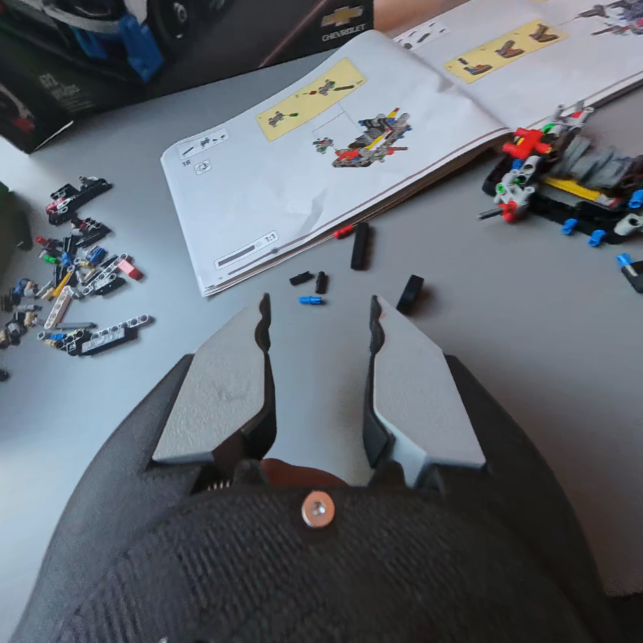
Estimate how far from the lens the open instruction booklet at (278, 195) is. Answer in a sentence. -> The distance between the lens and the open instruction booklet at (278, 195) is 0.230 m.
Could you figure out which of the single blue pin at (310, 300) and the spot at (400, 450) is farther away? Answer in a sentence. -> In this photo, of the single blue pin at (310, 300) and the spot at (400, 450), the more distant one is the single blue pin at (310, 300).
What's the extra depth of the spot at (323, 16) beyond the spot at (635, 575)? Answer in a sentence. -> Behind the spot at (635, 575), at a greater camera distance, sits the spot at (323, 16), by 0.165 m.
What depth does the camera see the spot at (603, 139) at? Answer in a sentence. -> The z-distance from the camera to the spot at (603, 139) is 0.199 m.
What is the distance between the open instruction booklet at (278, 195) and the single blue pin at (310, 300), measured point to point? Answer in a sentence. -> Going straight from the open instruction booklet at (278, 195) to the single blue pin at (310, 300) covers 0.107 m.
